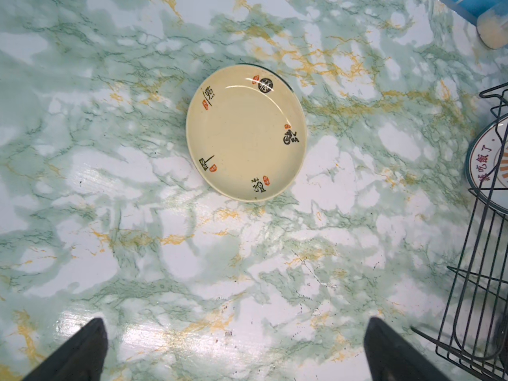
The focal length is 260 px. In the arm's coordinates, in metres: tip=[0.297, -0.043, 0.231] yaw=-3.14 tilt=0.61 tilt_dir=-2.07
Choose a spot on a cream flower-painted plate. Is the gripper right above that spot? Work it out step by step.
Cream flower-painted plate: at (245, 118)
Where the gripper would land: (168, 240)
Gap right in the image ~ 0.089 m
Gap up in the image ~ 0.137 m
Image right, in the arm's axes = (cos(yaw), sin(yaw)) = (cos(-3.14), sin(-3.14)) = (-1.000, -0.002)
Image up, in the arm's axes = (-sin(yaw), cos(yaw)) = (0.002, -1.000)
Move = gap right * image right + gap up * image up = 0.089 * (-1.000, -0.002) + 0.137 * (0.002, -1.000) = (-0.089, -0.137) m
New position = tip + move = (0.297, -0.043) + (-0.089, -0.137) = (0.208, -0.180) m
Distance to move = sqrt((-0.089)**2 + (-0.137)**2) = 0.163 m
Lined up (within 0.02 m)? 0.163 >= 0.02, so no
